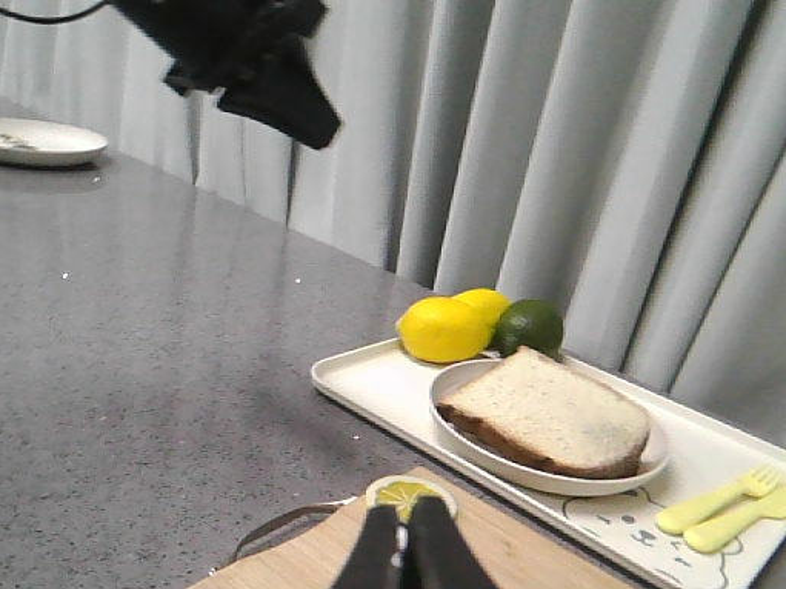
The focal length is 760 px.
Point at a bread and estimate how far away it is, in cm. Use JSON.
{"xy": [549, 419], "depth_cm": 56.3}
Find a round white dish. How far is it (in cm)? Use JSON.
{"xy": [23, 142], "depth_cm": 123.0}
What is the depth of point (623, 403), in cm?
57.8
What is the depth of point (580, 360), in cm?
78.6
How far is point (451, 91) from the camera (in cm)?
90.5
